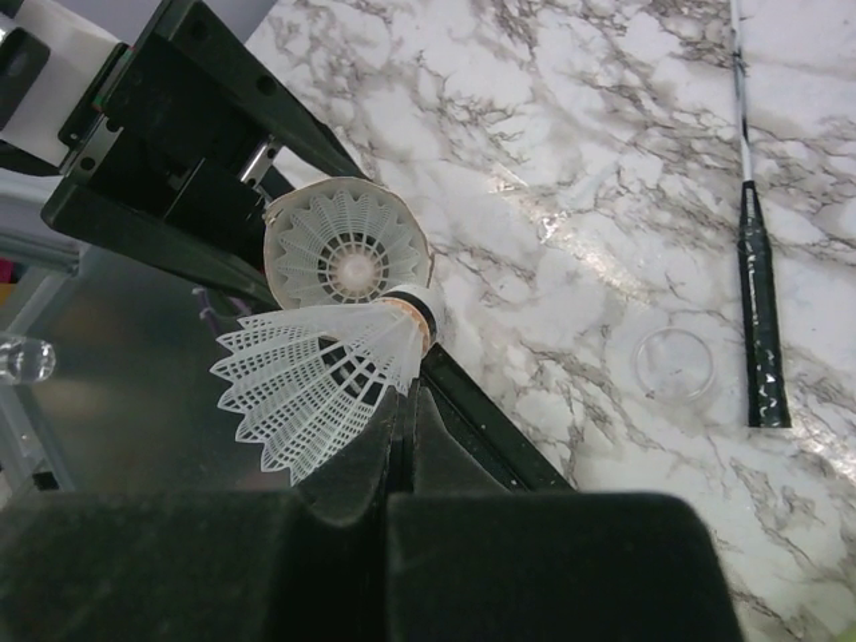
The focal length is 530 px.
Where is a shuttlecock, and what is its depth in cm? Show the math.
Pixel: (345, 241)
Edge pixels: (264, 247), (423, 234)
Size in the image = √((423 − 264)² + (247 − 234)²) = 160 px
Physical size ≈ 6.4 cm
Depth = focal length × physical size / size in the image = 530 × 6.4 / 160 = 21.2 cm
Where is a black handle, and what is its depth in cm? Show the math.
Pixel: (768, 401)
Edge pixels: (755, 184), (769, 427)
Size in the image = √((769 − 755)² + (427 − 184)²) = 243 px
Physical size ≈ 20.3 cm
Depth = focal length × physical size / size in the image = 530 × 20.3 / 243 = 44.3 cm
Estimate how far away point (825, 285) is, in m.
0.425
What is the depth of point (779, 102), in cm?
45.7
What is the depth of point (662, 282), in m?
0.474
